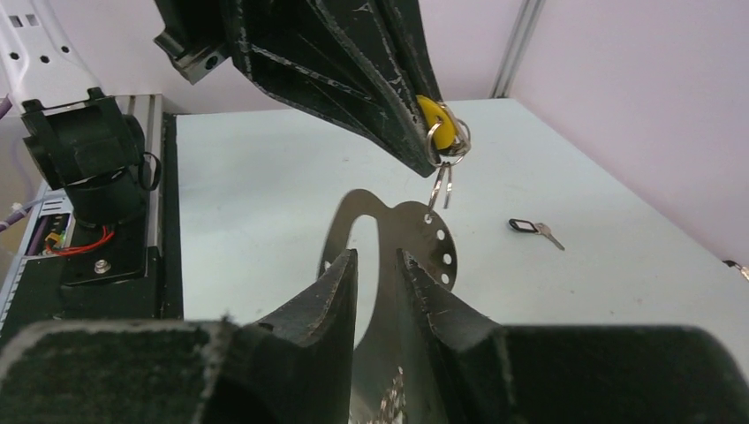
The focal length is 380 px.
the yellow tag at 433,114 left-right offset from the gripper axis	Right: 1.9 cm.
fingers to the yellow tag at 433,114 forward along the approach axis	2.7 cm.
